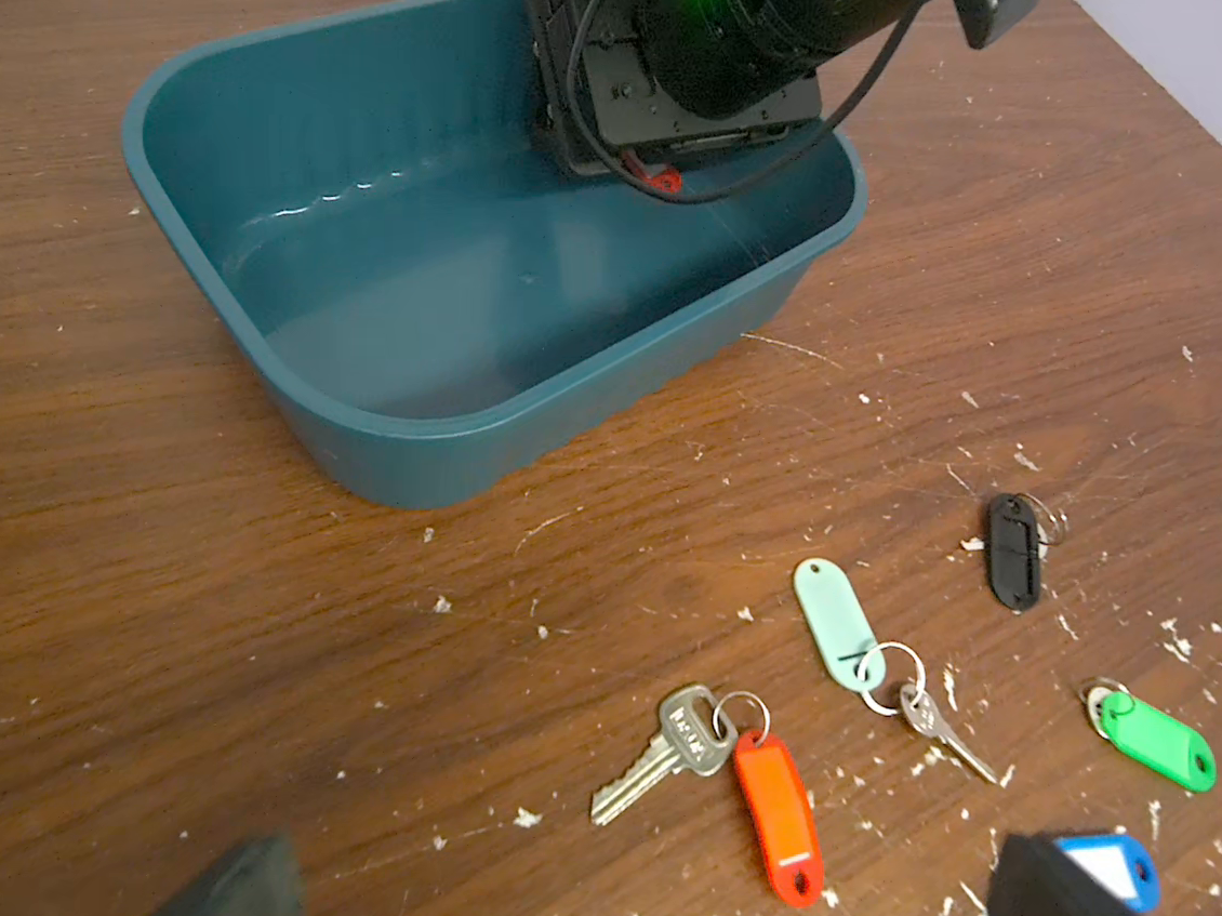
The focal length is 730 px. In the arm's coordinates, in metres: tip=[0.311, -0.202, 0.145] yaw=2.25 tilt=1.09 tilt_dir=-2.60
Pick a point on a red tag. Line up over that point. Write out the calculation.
Red tag: at (768, 774)
Going straight down, the gripper lands at: (509, 915)
Error right in the picture ≈ 0.077 m
Error up in the picture ≈ 0.036 m
Picture right, in the arm's axes = (cos(yaw), sin(yaw)) = (cos(2.25), sin(2.25)) = (-0.628, 0.778)
Picture up, in the arm's axes = (-sin(yaw), cos(yaw)) = (-0.778, -0.628)
Move = error right × picture right + error up × picture up = 0.077 × (-0.628, 0.778) + 0.036 × (-0.778, -0.628) = (-0.076, 0.037) m
Target = tip + move = (0.311, -0.202) + (-0.076, 0.037) = (0.235, -0.165) m
Distance to move = √((-0.076)² + 0.037²) = 0.085 m
Lined up already (within 0.02 m)? 0.085 ≥ 0.02, so no
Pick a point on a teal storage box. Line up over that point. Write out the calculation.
Teal storage box: at (457, 301)
Going straight down, the gripper lands at: (509, 915)
Error right in the picture ≈ -0.041 m
Error up in the picture ≈ 0.199 m
Picture right, in the arm's axes = (cos(yaw), sin(yaw)) = (cos(2.25), sin(2.25)) = (-0.628, 0.778)
Picture up, in the arm's axes = (-sin(yaw), cos(yaw)) = (-0.778, -0.628)
Move = error right × picture right + error up × picture up = -0.041 × (-0.628, 0.778) + 0.199 × (-0.778, -0.628) = (-0.129, -0.157) m
Target = tip + move = (0.311, -0.202) + (-0.129, -0.157) = (0.182, -0.359) m
Distance to move = √((-0.129)² + (-0.157)²) = 0.203 m
Lined up already (within 0.02 m)? 0.203 ≥ 0.02, so no
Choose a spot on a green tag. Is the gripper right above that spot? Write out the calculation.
Green tag: at (1157, 739)
Going straight down, the gripper lands at: (509, 915)
Error right in the picture ≈ 0.243 m
Error up in the picture ≈ 0.057 m
Picture right, in the arm's axes = (cos(yaw), sin(yaw)) = (cos(2.25), sin(2.25)) = (-0.628, 0.778)
Picture up, in the arm's axes = (-sin(yaw), cos(yaw)) = (-0.778, -0.628)
Move = error right × picture right + error up × picture up = 0.243 × (-0.628, 0.778) + 0.057 × (-0.778, -0.628) = (-0.197, 0.153) m
Target = tip + move = (0.311, -0.202) + (-0.197, 0.153) = (0.114, -0.049) m
Distance to move = √((-0.197)² + 0.153²) = 0.249 m
Lined up (within 0.02 m)? 0.249 ≥ 0.02, so no
